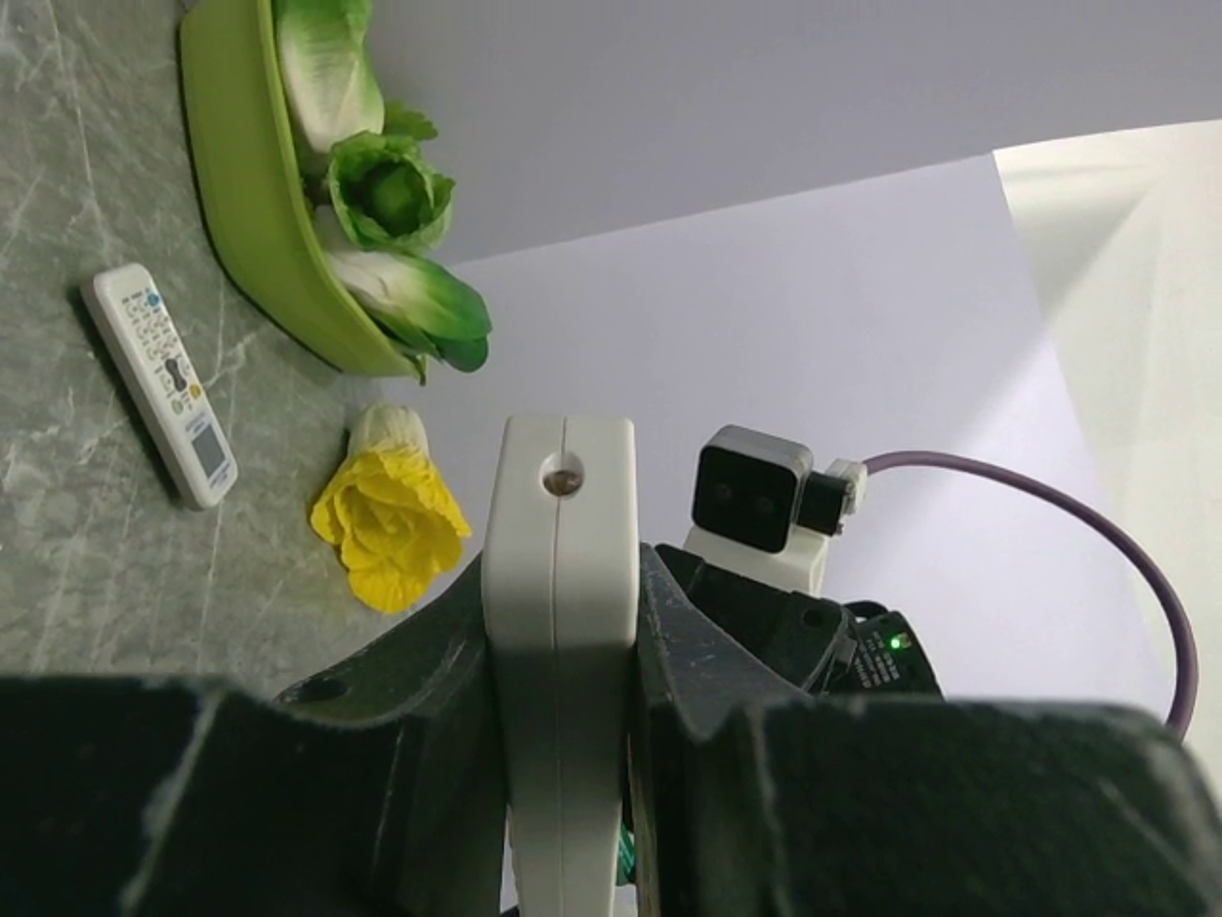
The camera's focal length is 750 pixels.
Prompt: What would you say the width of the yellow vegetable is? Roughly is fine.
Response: Somewhere near 11 centimeters.

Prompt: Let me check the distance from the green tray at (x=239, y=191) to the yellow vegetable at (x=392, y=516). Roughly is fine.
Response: Roughly 28 centimeters.

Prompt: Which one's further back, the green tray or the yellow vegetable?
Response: The yellow vegetable.

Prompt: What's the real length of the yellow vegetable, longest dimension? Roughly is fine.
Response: Somewhere around 16 centimeters.

